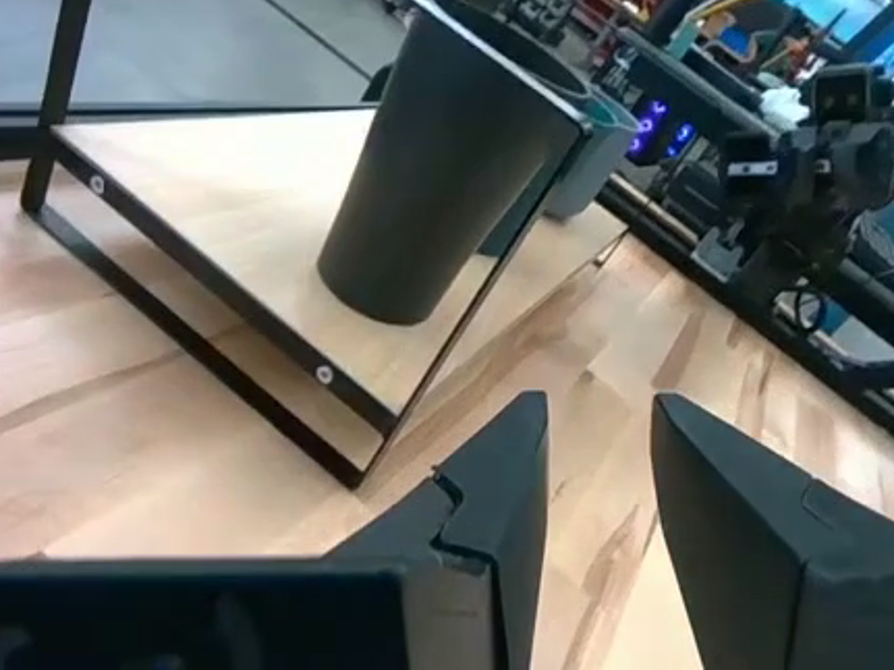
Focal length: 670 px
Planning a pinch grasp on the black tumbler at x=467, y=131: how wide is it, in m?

0.068 m.

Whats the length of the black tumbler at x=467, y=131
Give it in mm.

149 mm.

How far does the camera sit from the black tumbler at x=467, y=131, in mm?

259 mm.

